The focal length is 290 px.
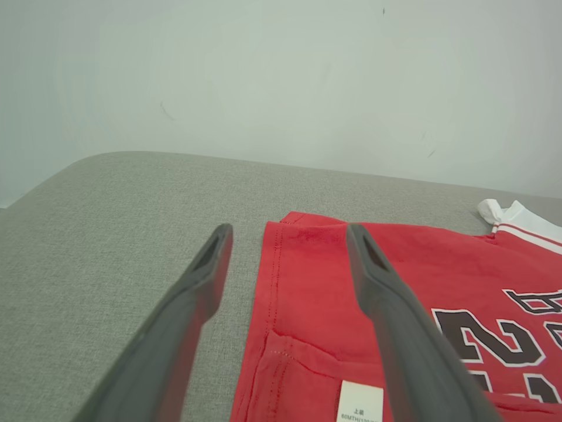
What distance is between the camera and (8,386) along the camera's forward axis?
0.159 metres

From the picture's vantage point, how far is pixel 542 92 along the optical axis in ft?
1.719

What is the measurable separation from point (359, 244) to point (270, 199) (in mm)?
247

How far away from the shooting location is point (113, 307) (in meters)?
0.206

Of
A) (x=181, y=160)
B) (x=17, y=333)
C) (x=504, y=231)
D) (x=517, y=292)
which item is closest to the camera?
(x=17, y=333)

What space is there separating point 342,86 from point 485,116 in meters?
0.300

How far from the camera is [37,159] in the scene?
609 mm

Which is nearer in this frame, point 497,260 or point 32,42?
point 497,260

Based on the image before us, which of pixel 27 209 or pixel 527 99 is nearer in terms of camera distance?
pixel 27 209

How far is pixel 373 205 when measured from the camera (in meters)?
0.345

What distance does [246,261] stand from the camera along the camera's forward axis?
0.814ft

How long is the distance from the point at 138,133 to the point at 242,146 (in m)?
0.213

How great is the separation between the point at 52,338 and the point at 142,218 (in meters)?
0.129

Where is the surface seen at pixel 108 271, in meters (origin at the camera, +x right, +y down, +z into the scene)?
(-0.140, 0.049, 0.231)

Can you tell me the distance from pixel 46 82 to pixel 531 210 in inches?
34.26

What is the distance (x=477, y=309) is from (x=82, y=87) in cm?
69.7

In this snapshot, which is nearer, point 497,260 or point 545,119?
point 497,260

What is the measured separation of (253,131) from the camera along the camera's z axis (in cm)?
57.4

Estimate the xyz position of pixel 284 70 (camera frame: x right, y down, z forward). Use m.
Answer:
(0.005, -0.258, 0.514)

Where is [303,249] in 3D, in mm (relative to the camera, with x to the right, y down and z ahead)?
(20, 35, 260)

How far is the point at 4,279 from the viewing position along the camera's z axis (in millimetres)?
219

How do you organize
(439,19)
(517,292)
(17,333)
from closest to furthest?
(17,333)
(517,292)
(439,19)

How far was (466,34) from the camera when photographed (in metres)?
0.477
